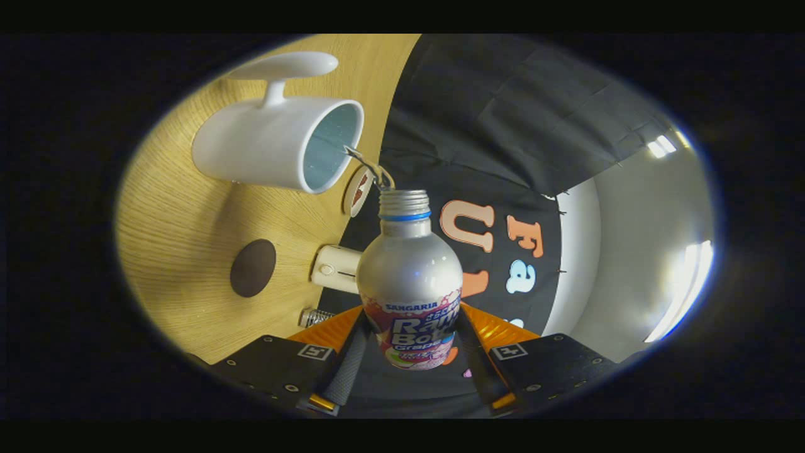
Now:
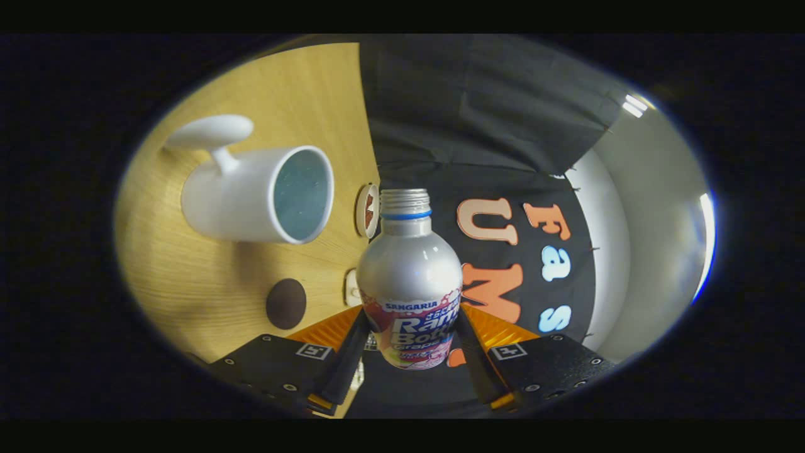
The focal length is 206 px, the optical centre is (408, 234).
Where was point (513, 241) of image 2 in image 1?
[487, 249]
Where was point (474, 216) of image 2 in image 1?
[457, 217]
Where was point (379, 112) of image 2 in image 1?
[401, 100]
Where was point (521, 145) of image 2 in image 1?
[525, 161]
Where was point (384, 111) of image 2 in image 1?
[407, 100]
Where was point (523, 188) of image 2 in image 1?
[512, 201]
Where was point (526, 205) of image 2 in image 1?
[509, 217]
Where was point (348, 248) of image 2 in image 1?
[329, 222]
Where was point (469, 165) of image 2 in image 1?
[468, 167]
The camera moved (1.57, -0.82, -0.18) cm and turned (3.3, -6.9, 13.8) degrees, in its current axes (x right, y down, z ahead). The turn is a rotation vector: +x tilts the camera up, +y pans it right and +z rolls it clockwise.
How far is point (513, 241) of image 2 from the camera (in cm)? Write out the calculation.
Match in image 1: (487, 249)
Lens distortion: too large to triangulate
Depth by eye ≈ 92.6 cm
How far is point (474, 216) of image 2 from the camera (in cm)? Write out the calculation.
Match in image 1: (457, 217)
Lens distortion: small
Corrected for the turn = (457, 217) rotated by (-3.3, 6.9, -13.8) degrees = (479, 214)
Parallax in x = 479 − 474 = 5 px, too small to triangulate
Depth by eye ≈ 98.3 cm
